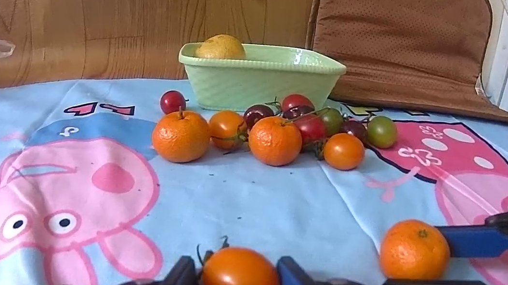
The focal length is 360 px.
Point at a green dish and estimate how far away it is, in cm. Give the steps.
Pixel: (261, 83)
Edges: (187, 74), (335, 84)
Size in the image = √((335 - 187)² + (84 - 74)²) = 148 px
Real size ≈ 15.1 cm
Depth = focal length · real size / size in the image = 360 · 15.1 / 148 = 36.7 cm
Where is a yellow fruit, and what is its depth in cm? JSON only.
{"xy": [221, 45], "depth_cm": 40.7}
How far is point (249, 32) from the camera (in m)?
0.506
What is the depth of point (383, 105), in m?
0.415
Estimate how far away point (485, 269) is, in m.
0.179
